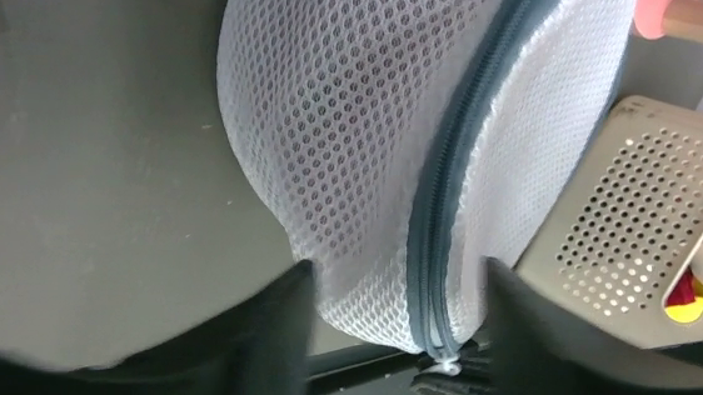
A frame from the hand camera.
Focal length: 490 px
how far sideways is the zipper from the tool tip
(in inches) Right 0.4 inches
